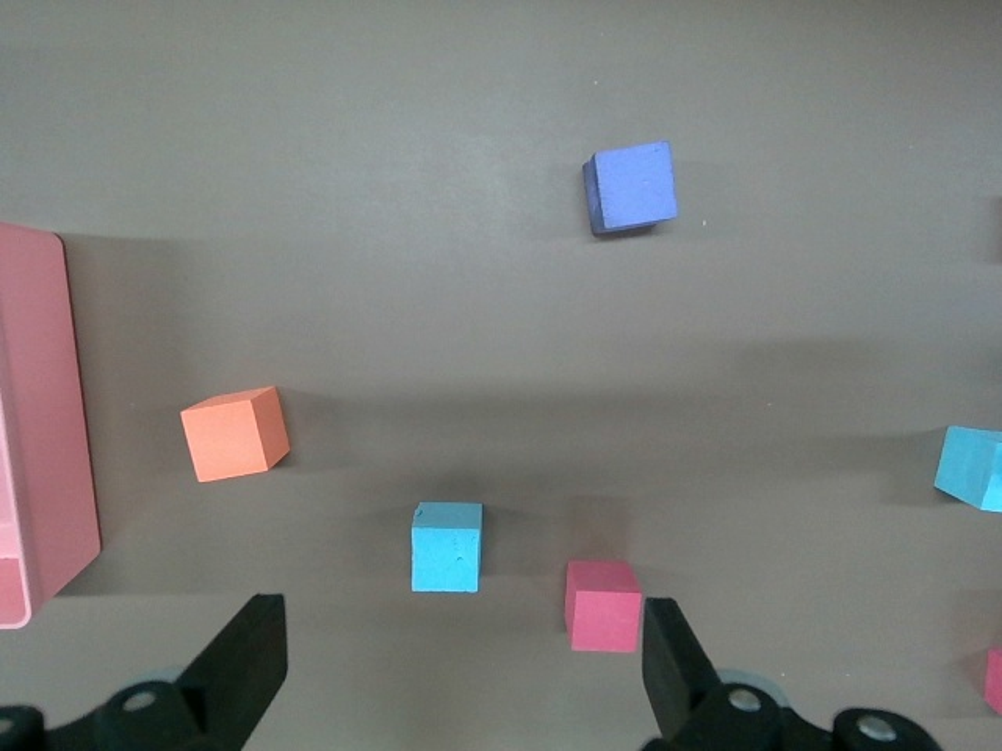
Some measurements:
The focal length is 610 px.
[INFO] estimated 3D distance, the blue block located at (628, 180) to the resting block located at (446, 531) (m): 0.320
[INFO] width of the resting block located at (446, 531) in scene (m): 0.058
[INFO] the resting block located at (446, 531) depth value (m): 0.512
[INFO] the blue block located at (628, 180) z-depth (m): 0.469
